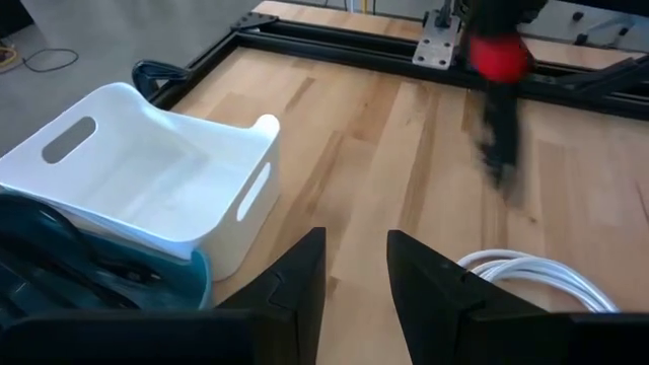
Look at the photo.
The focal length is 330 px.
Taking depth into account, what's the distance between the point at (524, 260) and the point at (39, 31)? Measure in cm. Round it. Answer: 344
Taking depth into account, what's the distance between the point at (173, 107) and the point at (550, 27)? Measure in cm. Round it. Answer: 281
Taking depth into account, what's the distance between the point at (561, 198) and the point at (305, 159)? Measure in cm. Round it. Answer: 26
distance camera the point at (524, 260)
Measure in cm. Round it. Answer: 27
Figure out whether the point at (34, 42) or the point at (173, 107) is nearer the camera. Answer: point at (173, 107)
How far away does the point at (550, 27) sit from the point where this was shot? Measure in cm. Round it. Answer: 232
